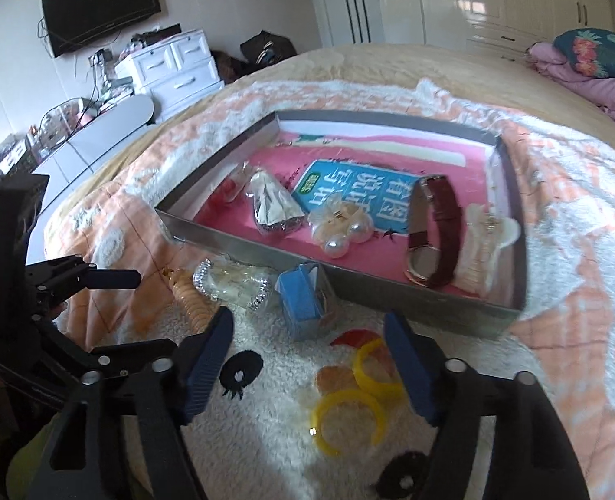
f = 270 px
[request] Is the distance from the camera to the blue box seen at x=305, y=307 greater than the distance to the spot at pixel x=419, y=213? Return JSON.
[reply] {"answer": false}
